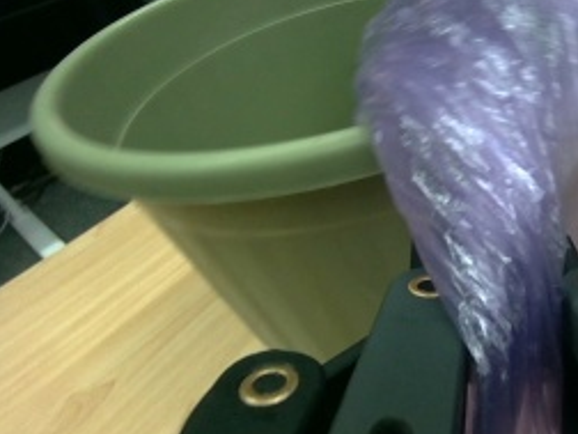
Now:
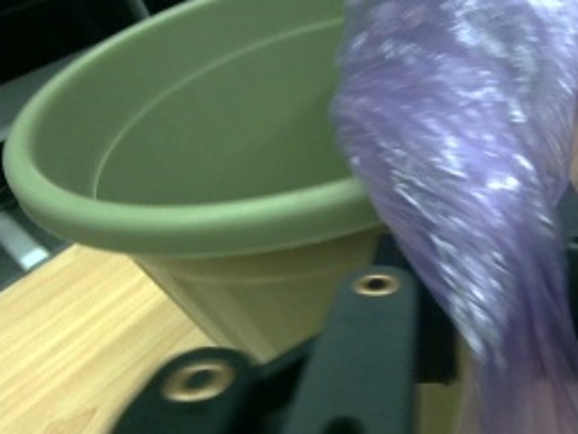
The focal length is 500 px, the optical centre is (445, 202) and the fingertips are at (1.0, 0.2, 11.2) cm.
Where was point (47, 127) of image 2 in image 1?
[74, 88]
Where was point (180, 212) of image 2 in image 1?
[200, 158]
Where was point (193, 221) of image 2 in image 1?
[214, 166]
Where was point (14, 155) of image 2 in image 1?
[43, 112]
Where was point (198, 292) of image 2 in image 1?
[217, 248]
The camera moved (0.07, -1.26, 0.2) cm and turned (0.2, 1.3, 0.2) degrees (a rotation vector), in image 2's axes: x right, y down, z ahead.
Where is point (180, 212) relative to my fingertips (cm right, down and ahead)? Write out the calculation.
Match in image 1: (200, 158)
Lens distortion: small
Without the rotation = (200, 158) rotated by (-0.2, -1.3, -0.2) degrees = (186, 160)
Shift in y = 160 − 212 = -52 px
Pixels from centre = 160 − 202 = -42 px
Depth = (focal length × move down − pixels from centre × move ahead) ÷ shift = (500 × (-1.26) − (-42) × 0.2) ÷ (-52) = (-630 − (-8.4)) ÷ (-52) = -621.6 ÷ (-52) = 12.0 cm
Right of the camera = (x − centre x) × depth ÷ focal length = (180 − 445) × 12.0 ÷ 500 = -6.4 cm
Down from the camera = (y − centre y) × depth ÷ focal length = (212 − 202) × 12.0 ÷ 500 = 0.2 cm
From the fingertips = (right, down, depth) − fingertips = (-6.4, 0.2, 12.0) − (1.0, 0.2, 11.2) = (-7.4, 0.0, 0.8) cm
Between the fingers? no
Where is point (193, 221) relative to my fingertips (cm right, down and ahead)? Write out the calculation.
Match in image 1: (214, 166)
Lens distortion: small
Without the rotation = (214, 166) rotated by (-0.2, -1.3, -0.2) degrees = (200, 168)
Shift in y = 168 − 221 = -53 px
Pixels from centre = 168 − 202 = -34 px
Depth = (focal length × move down − pixels from centre × move ahead) ÷ shift = (500 × (-1.26) − (-34) × 0.2) ÷ (-53) = (-630 − (-6.8)) ÷ (-53) = -623.2 ÷ (-53) = 11.8 cm
Right of the camera = (x − centre x) × depth ÷ focal length = (193 − 445) × 11.8 ÷ 500 = -5.9 cm
Down from the camera = (y − centre y) × depth ÷ focal length = (221 − 202) × 11.8 ÷ 500 = 0.4 cm
From the fingertips = (right, down, depth) − fingertips = (-5.9, 0.4, 11.8) − (1.0, 0.2, 11.2) = (-6.9, 0.2, 0.6) cm
Between the fingers? no
